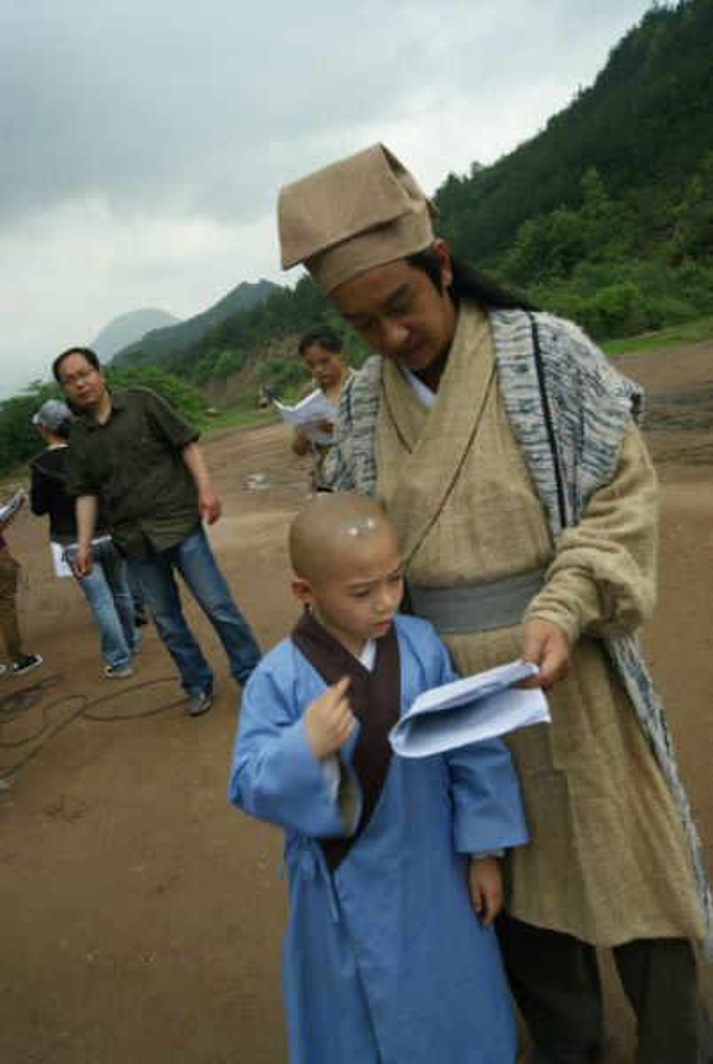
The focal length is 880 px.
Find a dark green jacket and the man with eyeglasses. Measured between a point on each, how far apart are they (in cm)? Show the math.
Dark green jacket: at (137, 470), depth: about 361.2 cm
Man with eyeglasses: at (151, 511), depth: about 359.5 cm
Difference across the image: about 18.0 cm
Depth difference = 361.2 - 359.5 = 1.7 cm
Total distance = sqrt(difference across the image^2 + depth difference^2) = sqrt(18.0^2 + 1.7^2) = 18.1 cm
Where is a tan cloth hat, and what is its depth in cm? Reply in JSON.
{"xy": [353, 217], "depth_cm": 163.7}
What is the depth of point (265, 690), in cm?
169.6
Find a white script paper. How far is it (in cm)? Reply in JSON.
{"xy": [469, 711], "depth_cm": 151.2}
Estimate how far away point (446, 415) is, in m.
1.739
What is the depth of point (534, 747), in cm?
174.7
